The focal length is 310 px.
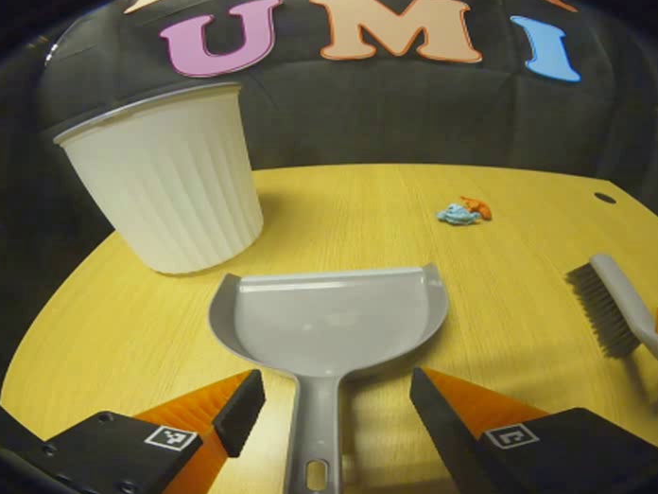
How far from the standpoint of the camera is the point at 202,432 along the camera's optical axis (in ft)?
0.256

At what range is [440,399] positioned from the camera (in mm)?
105

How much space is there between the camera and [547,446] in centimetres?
4.9

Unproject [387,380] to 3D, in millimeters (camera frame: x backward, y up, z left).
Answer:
(-198, -111, -42)

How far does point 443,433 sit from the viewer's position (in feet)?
0.304

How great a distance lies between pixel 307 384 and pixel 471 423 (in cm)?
11.8

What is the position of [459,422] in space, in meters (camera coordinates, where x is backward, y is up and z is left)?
(-0.082, -0.069, -0.046)

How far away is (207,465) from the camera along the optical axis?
6.8 centimetres

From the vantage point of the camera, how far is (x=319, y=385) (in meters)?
0.173

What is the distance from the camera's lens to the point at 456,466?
0.239ft

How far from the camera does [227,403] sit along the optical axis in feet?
0.332
